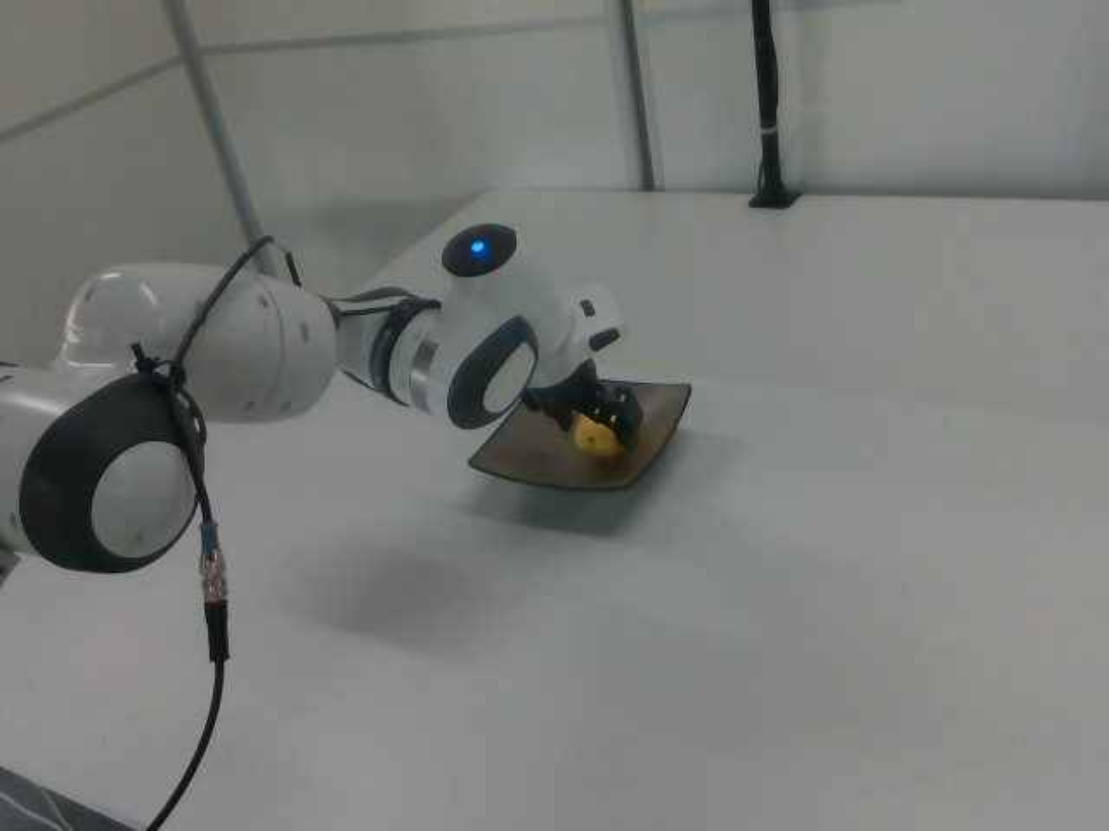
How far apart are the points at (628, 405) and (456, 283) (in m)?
0.272
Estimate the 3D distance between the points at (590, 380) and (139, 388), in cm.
54.7
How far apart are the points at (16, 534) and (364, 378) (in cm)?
41.8
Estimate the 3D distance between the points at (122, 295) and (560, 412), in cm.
62.0
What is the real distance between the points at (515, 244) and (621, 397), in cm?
24.4
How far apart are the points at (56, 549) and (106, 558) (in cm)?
2.7
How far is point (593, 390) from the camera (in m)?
1.097
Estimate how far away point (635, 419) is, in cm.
113.7
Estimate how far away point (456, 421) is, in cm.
93.6
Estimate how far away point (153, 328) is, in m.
0.648
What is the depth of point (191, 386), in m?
0.672
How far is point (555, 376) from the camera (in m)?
1.034
